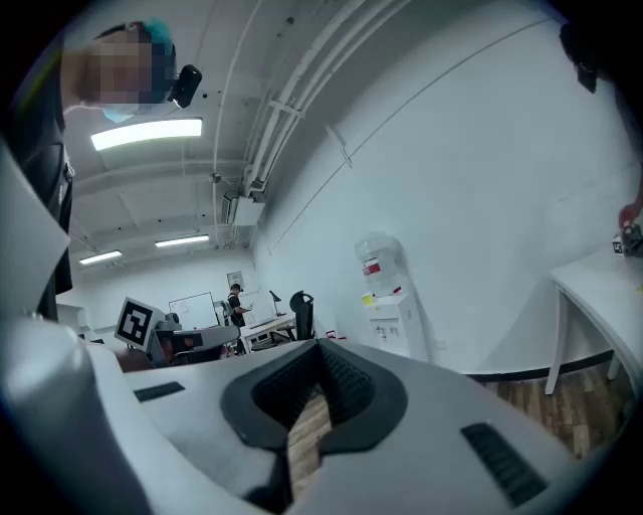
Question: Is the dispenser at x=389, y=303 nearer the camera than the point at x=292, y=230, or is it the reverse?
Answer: dispenser at x=389, y=303

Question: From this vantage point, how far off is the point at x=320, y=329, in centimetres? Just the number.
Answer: 219.0

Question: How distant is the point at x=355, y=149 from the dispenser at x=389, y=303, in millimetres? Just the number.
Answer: 1360

